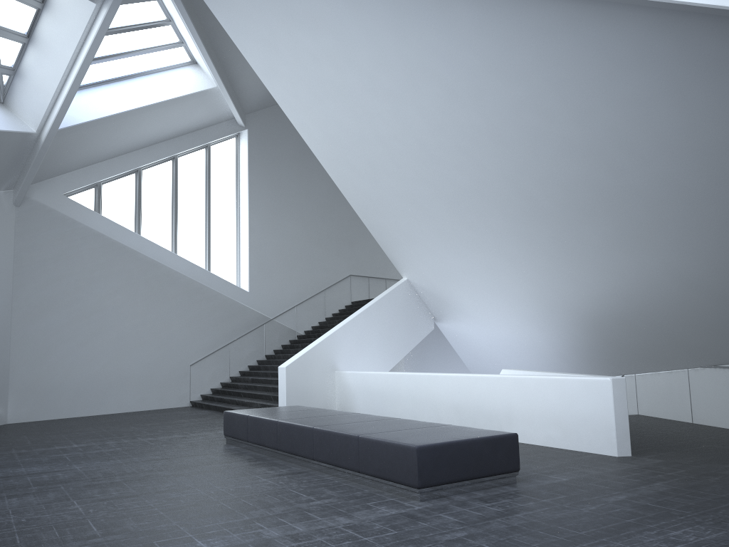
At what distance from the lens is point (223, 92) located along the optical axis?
19.5 m

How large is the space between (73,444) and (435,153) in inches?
343

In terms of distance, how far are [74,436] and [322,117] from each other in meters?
8.51

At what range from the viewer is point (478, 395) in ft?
37.0

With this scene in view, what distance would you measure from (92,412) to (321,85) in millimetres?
11111

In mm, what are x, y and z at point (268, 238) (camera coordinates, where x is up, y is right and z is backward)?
(1273, -3485, -22809)

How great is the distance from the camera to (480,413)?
1120 cm

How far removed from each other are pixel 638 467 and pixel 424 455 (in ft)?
10.6

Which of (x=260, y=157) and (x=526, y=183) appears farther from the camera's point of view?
(x=260, y=157)

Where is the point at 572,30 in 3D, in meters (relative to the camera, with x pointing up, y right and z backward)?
(2.96, 2.53, -7.69)

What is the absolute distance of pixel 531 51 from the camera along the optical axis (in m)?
8.41

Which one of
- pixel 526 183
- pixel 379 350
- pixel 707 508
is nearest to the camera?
pixel 707 508

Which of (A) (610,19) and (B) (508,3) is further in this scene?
(B) (508,3)

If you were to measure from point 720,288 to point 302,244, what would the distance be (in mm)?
16350

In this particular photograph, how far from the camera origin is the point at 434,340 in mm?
26210

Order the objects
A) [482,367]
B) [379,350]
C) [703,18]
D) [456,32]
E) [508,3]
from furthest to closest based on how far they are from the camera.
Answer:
[482,367], [379,350], [456,32], [508,3], [703,18]

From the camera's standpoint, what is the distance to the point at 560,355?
52.8 ft

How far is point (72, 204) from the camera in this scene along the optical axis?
57.9 ft

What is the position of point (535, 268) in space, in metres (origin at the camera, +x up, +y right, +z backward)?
(0.10, 3.58, -13.25)

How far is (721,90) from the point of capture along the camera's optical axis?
276 inches

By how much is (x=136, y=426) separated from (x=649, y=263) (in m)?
11.2

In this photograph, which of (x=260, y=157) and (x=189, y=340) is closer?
(x=189, y=340)

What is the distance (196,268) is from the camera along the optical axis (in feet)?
67.0
